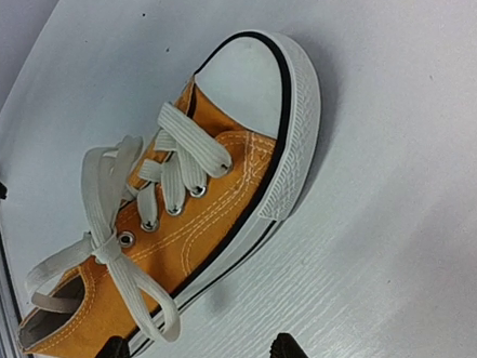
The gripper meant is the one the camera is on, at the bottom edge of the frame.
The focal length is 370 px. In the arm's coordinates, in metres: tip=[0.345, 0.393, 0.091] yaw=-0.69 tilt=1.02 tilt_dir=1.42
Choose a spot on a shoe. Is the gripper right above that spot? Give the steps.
Shoe: pixel (179, 210)
Spot straight below the gripper: (327, 320)
Error right in the image: about -0.056 m
Error up in the image: about 0.057 m
Image right, in the arm's axes = (cos(yaw), sin(yaw)) = (cos(-0.69), sin(-0.69)) = (0.771, -0.637)
Image up, in the arm's axes = (-sin(yaw), cos(yaw)) = (0.637, 0.771)
Move = error right * image right + error up * image up = -0.056 * (0.771, -0.637) + 0.057 * (0.637, 0.771) = (-0.007, 0.080) m
Target = tip + move = (0.345, 0.393) + (-0.007, 0.080) = (0.338, 0.473) m
Length of the move = sqrt((-0.007)^2 + 0.080^2) = 0.080 m
Lined up (within 0.02 m)? 0.080 >= 0.02, so no
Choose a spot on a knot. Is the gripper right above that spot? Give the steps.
Knot: pixel (108, 252)
Spot straight below the gripper: (327, 320)
Error right in the image: about -0.082 m
Error up in the image: about 0.035 m
Image right, in the arm's axes = (cos(yaw), sin(yaw)) = (cos(-0.69), sin(-0.69)) = (0.771, -0.637)
Image up, in the arm's axes = (-sin(yaw), cos(yaw)) = (0.637, 0.771)
Move = error right * image right + error up * image up = -0.082 * (0.771, -0.637) + 0.035 * (0.637, 0.771) = (-0.041, 0.079) m
Target = tip + move = (0.345, 0.393) + (-0.041, 0.079) = (0.304, 0.472) m
Length of the move = sqrt((-0.041)^2 + 0.079^2) = 0.089 m
Lined up (within 0.02 m)? 0.089 >= 0.02, so no
